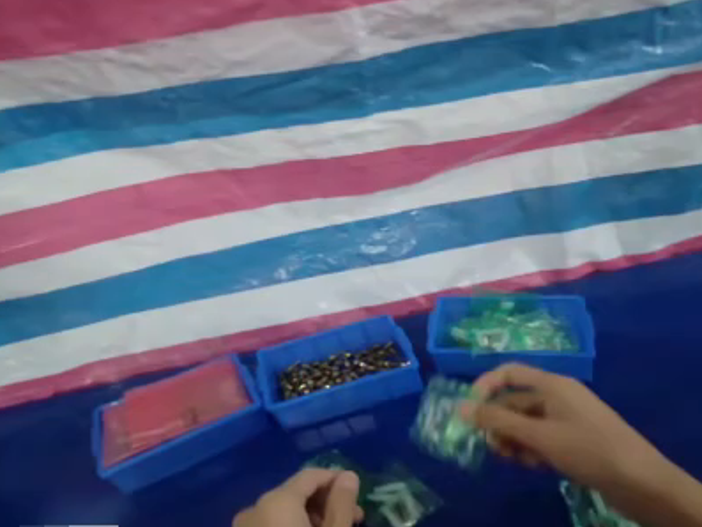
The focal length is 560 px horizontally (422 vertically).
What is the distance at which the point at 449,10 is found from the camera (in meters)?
0.430

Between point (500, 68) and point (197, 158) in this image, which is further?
point (197, 158)

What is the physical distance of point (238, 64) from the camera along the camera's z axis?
0.449m

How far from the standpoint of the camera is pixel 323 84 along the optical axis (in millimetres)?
477

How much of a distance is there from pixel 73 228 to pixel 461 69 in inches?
17.99

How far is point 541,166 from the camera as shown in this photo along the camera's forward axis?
621 mm

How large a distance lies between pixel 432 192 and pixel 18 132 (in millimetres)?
441

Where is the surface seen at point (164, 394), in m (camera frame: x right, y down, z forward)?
(-0.179, 0.161, 0.564)

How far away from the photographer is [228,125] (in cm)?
51.5

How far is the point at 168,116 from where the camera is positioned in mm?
502

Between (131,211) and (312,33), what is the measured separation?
320 millimetres

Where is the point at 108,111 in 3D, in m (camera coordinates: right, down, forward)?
(-0.230, -0.189, 0.498)

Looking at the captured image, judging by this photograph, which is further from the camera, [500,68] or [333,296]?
[333,296]

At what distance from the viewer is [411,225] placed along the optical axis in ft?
2.163

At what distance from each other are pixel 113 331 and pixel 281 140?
1.189 feet

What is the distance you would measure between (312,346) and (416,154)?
287mm

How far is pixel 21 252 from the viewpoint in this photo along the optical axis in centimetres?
60.0

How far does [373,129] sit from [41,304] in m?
0.454

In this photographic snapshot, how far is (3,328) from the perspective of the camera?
654 mm

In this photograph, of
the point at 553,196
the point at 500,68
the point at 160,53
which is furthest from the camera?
the point at 553,196

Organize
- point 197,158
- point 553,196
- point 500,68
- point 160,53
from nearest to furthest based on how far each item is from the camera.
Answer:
point 160,53
point 500,68
point 197,158
point 553,196

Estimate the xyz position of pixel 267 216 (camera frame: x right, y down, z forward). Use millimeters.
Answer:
(-98, -73, 637)
